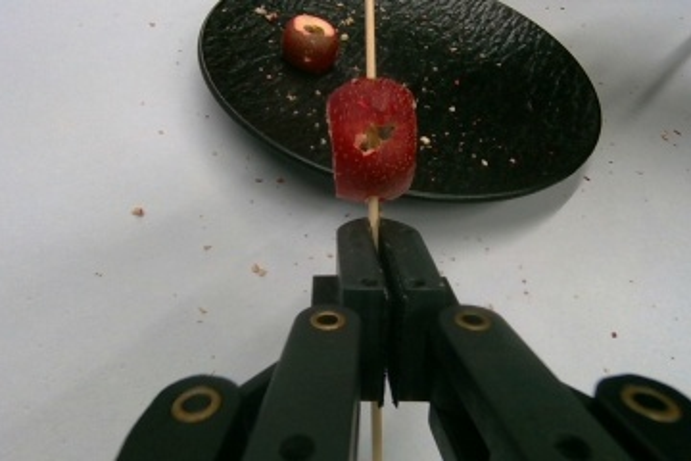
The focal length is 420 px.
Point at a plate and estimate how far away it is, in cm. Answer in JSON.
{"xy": [509, 110], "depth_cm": 21.9}
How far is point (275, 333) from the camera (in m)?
0.14
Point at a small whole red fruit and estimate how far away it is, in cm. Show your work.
Position in the image: (308, 35)
Edge pixels: (284, 35), (337, 52)
Apparent span = √((337 - 284)² + (52 - 35)²) = 56 px
True span ≈ 2.8 cm
Distance = focal length · true span / apparent span = 420 · 2.8 / 56 = 21.0 cm
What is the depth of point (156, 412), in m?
0.06
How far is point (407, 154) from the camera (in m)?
0.08
